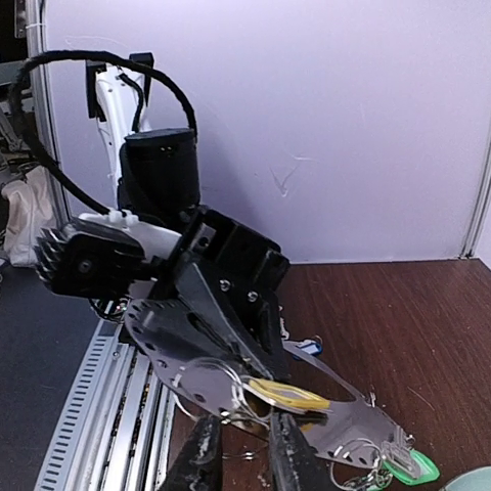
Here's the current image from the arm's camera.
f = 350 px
In the gripper's forward direction, the gap from the tips to the yellow-tagged key near (283, 396) measures 1.1 inches.
In the gripper's forward direction, the gap from the tips to the green-tagged key near (430, 473) measures 0.3 inches.
Viewed through the wrist-mounted camera, the green-tagged key near (430, 473) is displaced vertically from the gripper's boresight by 2.5 inches down.
